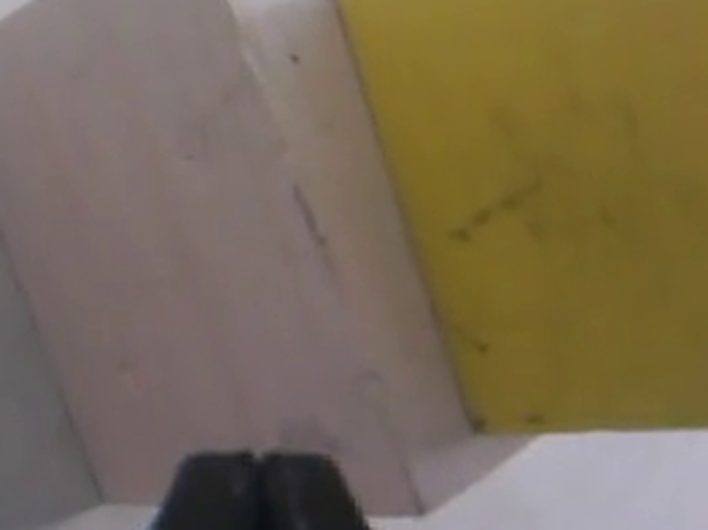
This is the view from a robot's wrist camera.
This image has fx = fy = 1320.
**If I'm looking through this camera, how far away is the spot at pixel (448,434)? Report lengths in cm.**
16.3cm

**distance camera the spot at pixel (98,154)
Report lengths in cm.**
18.2cm

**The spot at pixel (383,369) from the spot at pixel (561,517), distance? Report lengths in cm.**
14.1cm

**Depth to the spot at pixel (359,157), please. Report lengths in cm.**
15.8cm

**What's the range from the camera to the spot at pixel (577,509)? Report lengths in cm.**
29.1cm

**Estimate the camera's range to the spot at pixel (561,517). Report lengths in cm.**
28.8cm

